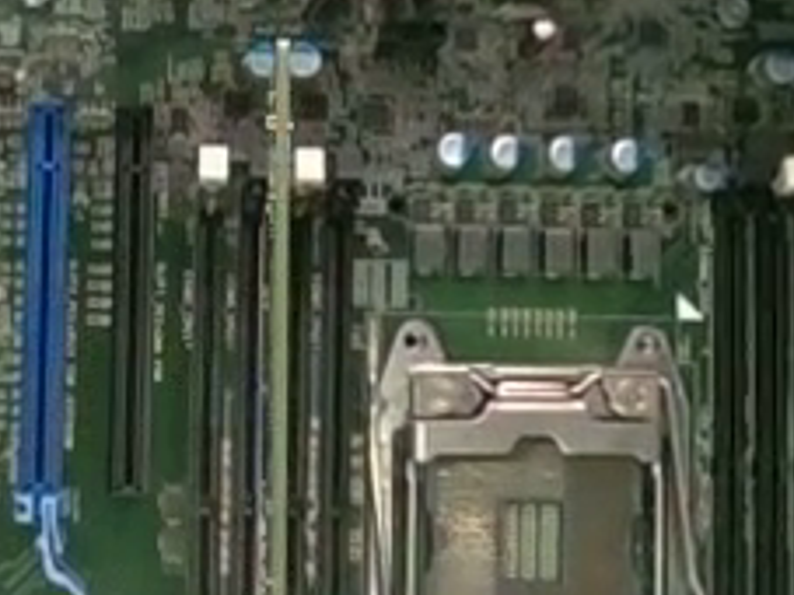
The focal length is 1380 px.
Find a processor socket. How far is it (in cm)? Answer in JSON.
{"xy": [533, 561], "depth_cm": 32.4}
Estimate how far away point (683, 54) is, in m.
0.335
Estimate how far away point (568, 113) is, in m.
0.333
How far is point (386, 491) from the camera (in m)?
0.325
